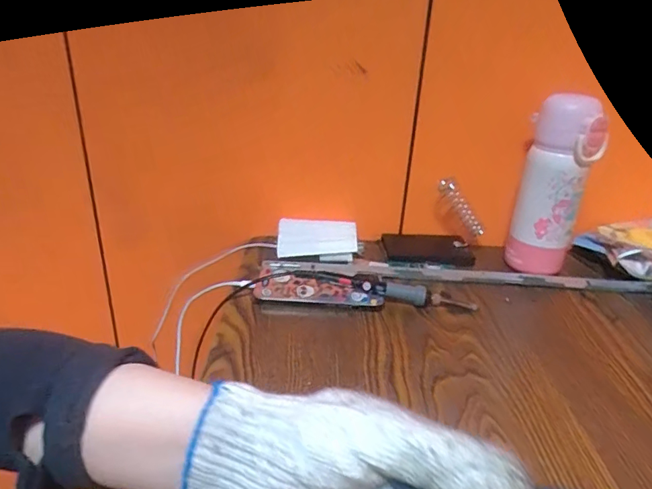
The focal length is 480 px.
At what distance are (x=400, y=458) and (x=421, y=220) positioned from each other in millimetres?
494

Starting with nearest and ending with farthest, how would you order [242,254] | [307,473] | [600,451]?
[307,473]
[600,451]
[242,254]

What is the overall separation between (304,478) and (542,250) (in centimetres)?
46.8

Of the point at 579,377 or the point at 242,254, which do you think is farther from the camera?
the point at 242,254

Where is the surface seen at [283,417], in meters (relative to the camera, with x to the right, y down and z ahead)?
(-0.018, 0.074, 0.205)

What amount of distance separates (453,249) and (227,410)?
46.6 cm

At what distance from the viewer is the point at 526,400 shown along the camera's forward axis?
40.6cm

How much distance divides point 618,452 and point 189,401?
1.072 feet

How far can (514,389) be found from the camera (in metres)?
0.419

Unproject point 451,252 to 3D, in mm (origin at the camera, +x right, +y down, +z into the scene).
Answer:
(165, 10, 627)

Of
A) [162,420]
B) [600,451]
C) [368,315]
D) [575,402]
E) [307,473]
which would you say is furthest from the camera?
[368,315]

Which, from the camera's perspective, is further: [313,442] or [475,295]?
[475,295]

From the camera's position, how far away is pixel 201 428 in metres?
0.215

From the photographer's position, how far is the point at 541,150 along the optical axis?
1.732ft

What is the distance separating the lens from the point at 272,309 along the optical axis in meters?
0.514

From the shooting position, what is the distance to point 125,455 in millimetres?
230

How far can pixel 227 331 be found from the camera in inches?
19.29

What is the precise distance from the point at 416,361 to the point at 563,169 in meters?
0.264

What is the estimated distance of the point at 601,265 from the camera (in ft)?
2.096

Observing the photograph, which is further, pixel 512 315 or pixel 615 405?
pixel 512 315

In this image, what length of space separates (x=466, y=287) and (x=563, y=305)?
0.344ft

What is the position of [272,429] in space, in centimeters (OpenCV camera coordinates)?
(-2.3, 7.9, 20.3)

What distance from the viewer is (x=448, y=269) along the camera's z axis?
584mm
